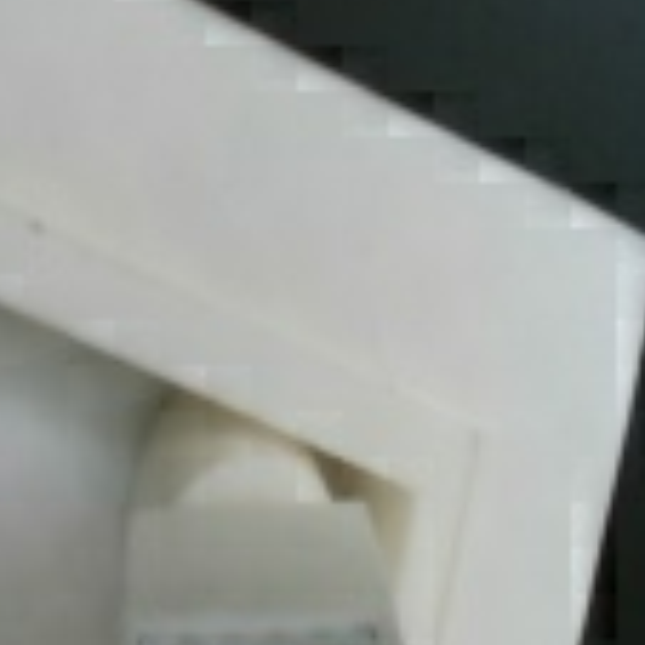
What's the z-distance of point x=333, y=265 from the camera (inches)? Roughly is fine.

5

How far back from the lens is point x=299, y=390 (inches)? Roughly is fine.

5

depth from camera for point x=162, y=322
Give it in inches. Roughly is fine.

5

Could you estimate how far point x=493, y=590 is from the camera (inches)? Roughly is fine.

5

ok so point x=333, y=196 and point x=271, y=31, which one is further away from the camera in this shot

point x=271, y=31

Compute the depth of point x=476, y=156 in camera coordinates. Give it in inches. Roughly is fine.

5

